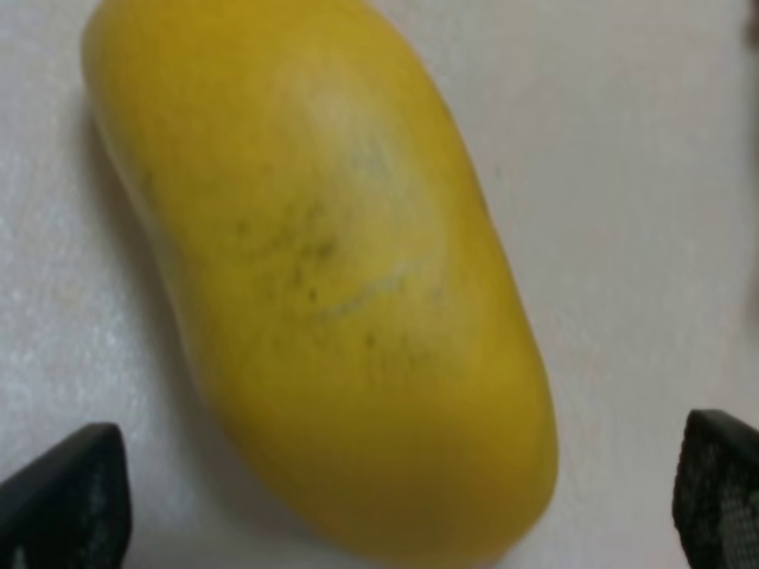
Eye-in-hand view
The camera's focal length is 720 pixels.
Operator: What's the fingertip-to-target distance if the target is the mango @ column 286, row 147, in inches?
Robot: Roughly 2.2 in.
